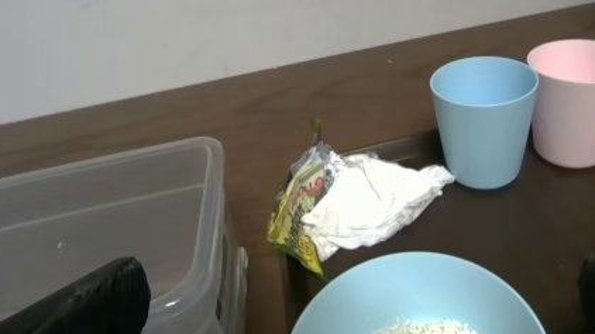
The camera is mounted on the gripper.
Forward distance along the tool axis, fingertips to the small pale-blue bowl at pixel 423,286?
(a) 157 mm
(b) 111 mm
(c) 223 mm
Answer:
b
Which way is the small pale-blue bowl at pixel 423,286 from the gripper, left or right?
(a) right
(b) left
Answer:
a
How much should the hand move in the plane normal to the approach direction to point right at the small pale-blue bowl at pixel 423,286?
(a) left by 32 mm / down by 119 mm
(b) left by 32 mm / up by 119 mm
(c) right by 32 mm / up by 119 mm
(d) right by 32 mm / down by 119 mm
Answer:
d
